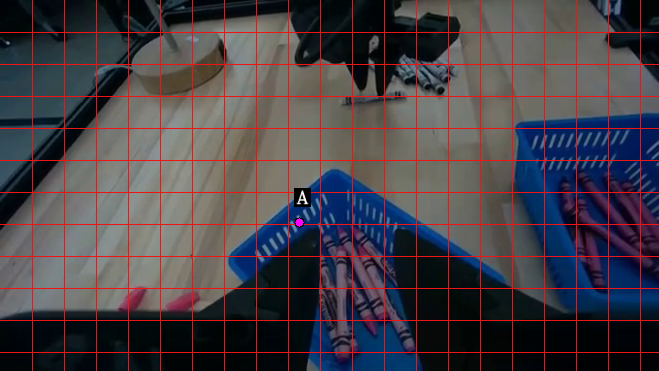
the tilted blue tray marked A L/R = Left.
